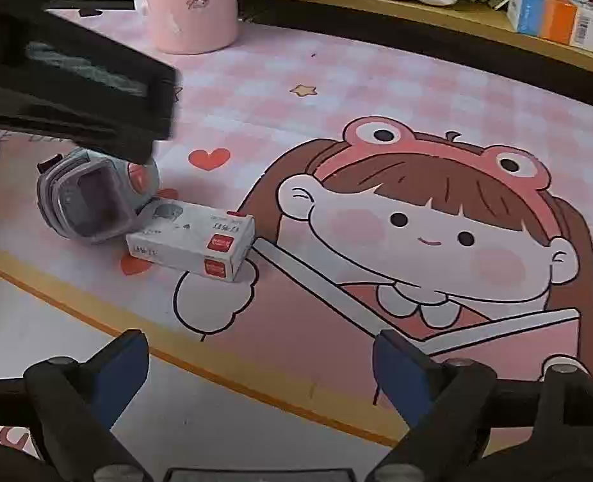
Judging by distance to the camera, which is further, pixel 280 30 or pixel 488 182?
pixel 280 30

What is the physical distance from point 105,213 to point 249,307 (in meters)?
0.078

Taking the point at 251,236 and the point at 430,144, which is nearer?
the point at 251,236

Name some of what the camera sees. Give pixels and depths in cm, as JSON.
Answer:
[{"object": "small white box", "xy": [193, 241], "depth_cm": 21.2}]

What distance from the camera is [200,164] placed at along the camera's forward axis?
28.2 cm

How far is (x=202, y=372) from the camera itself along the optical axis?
0.595ft

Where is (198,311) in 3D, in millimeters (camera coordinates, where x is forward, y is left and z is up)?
(203, 42, -31)

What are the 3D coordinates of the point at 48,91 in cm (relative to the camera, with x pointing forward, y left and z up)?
(9.3, 5.5, 3.3)

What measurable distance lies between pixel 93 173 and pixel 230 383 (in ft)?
0.354

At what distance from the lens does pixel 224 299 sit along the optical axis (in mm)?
208

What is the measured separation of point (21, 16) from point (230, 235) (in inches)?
5.66

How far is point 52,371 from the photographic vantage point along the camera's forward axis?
0.275ft

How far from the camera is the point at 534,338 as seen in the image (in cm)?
19.5

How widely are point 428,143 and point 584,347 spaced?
0.554 ft

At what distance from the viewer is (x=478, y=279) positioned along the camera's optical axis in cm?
22.1

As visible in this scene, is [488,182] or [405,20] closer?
[488,182]

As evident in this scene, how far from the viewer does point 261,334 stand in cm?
19.6

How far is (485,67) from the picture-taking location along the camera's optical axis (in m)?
0.421
